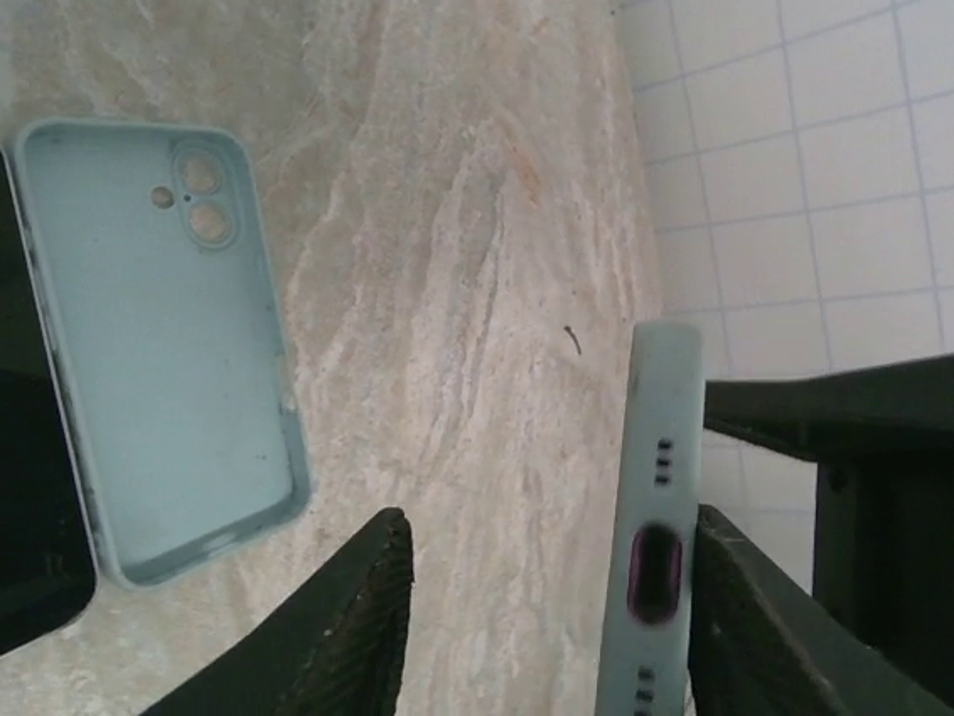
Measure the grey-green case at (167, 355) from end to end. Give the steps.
Physical size ≈ 15.2 cm
Edge pixels: (121, 123), (208, 559)
Size in pixels = √((208 - 121)² + (559 - 123)²) = 445 px
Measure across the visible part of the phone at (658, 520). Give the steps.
Physical size ≈ 1.0 cm
Edge pixels: (616, 517), (695, 523)
Size in pixels = √((695 - 616)² + (523 - 517)²) = 79 px
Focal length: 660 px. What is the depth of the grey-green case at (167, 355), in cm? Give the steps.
Distance = focal length · physical size / size in pixels = 660 · 15.2 / 445 = 22.5 cm
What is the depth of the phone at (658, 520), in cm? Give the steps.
Distance = focal length · physical size / size in pixels = 660 · 1.0 / 79 = 8.4 cm
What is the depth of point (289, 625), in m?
0.062
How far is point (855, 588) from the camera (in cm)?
17.2
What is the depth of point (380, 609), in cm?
7.9
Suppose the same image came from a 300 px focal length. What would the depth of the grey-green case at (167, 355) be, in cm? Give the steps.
Distance = focal length · physical size / size in pixels = 300 · 15.2 / 445 = 10.2 cm
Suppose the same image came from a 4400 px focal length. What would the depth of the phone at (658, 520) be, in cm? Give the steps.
Distance = focal length · physical size / size in pixels = 4400 · 1.0 / 79 = 55.7 cm
